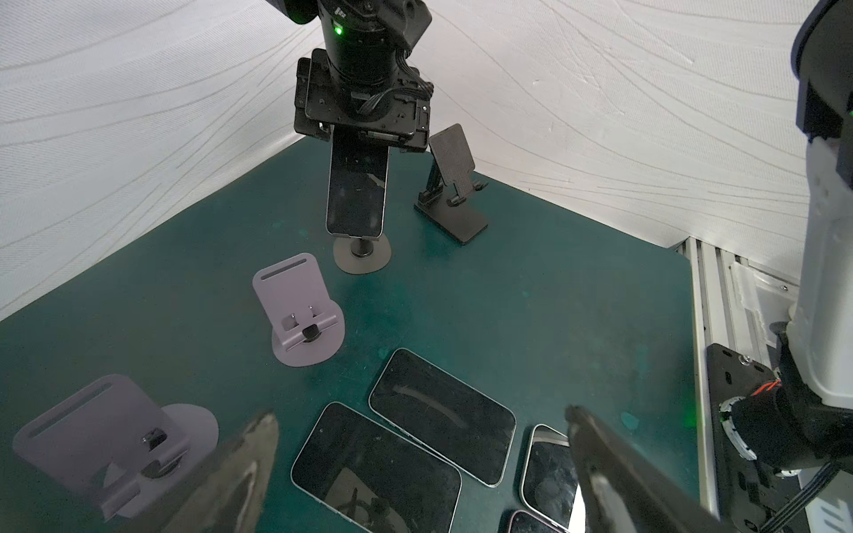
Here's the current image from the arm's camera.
Could you estimate how far the black stand at pixel <463, 228> is from the fingertips of the gripper? I need it in cm. Answer in a sentence.

From the fingertips, the distance to the black stand at pixel <463, 228> comes to 40.1 cm.

What is the depth gap between the gripper fingertips and the phone at pixel <436, 407>, along the approach direction only? I need it in cm. Answer in a sentence.

Projected onto the approach axis, the distance from the fingertips to the phone at pixel <436, 407> comes to 15.4 cm.

On which side, left or right, of the fingers is the phone at pixel <436, 407>? Answer in a sentence.

The lateral correction needed for the phone at pixel <436, 407> is to the right.

